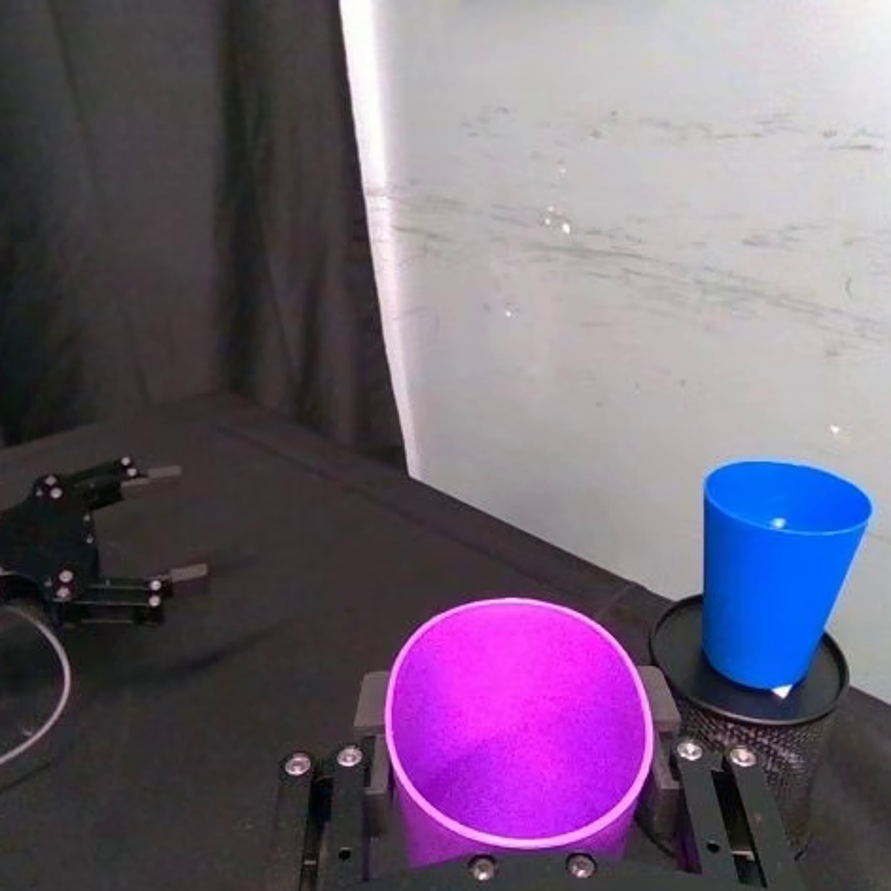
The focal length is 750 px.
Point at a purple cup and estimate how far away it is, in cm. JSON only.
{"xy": [517, 710], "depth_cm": 17.0}
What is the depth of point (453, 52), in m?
0.846
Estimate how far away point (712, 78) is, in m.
0.643
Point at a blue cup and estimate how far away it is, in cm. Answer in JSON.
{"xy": [768, 615], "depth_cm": 29.0}
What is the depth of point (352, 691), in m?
0.448
